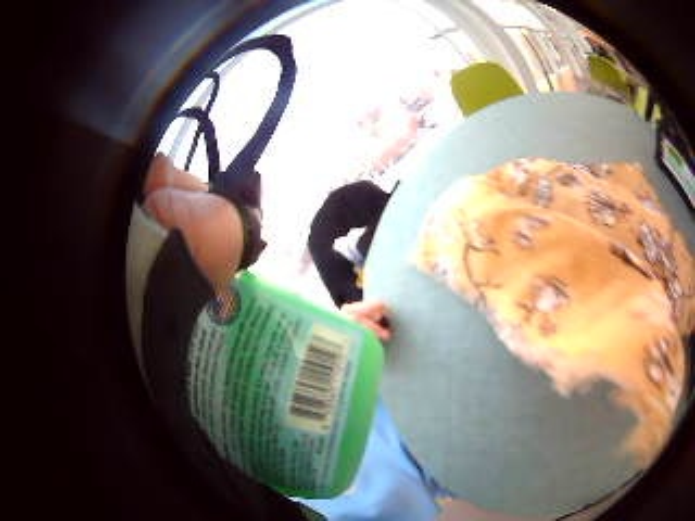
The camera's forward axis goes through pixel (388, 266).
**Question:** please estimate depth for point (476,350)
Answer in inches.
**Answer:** It's roughly 6.4 in from the lens.

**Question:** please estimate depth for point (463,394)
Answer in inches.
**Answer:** It's roughly 5.9 in from the lens.

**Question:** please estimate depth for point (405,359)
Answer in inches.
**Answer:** It's roughly 9.1 in from the lens.

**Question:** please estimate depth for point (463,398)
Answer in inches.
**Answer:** It's roughly 5.8 in from the lens.

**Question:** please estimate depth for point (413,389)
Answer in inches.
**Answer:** It's roughly 7.9 in from the lens.

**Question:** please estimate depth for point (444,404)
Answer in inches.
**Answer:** It's roughly 6.2 in from the lens.

